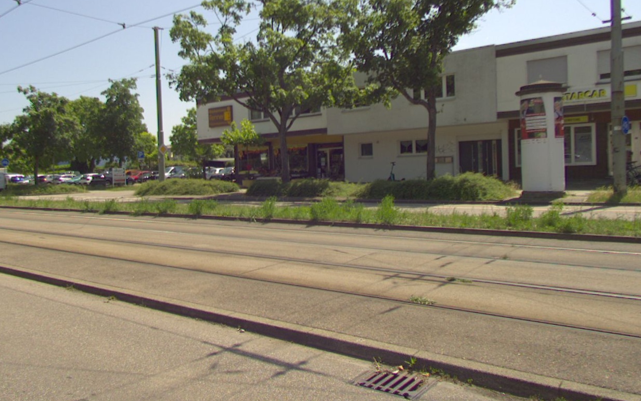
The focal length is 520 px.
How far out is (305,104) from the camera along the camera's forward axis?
2635 cm

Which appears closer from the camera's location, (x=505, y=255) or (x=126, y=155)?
(x=505, y=255)

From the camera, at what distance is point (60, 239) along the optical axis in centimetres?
1169

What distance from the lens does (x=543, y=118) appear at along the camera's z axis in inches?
780

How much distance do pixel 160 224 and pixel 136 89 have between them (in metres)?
34.9

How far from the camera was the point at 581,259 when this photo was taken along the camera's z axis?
8.09 metres

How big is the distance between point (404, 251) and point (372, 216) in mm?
3419

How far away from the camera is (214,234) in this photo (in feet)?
39.5

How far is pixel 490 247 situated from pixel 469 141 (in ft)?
72.8

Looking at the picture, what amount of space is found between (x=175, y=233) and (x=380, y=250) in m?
5.58

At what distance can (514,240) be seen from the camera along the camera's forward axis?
9967mm

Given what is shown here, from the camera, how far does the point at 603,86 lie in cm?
2496

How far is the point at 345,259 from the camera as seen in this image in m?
8.36

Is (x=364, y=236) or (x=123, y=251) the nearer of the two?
(x=123, y=251)

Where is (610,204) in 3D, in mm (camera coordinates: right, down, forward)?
(9307, 101, 18348)

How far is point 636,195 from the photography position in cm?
1893

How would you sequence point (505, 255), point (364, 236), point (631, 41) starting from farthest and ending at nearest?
point (631, 41) → point (364, 236) → point (505, 255)

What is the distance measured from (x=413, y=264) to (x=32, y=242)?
866cm

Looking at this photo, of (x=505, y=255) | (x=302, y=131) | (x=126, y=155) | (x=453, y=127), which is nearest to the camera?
(x=505, y=255)

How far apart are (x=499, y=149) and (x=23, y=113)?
3905 centimetres

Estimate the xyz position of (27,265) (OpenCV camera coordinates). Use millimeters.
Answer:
(-4942, 1090, 8246)

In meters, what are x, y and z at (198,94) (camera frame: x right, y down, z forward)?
(-6.17, -5.22, 25.50)

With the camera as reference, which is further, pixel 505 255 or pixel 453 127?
pixel 453 127
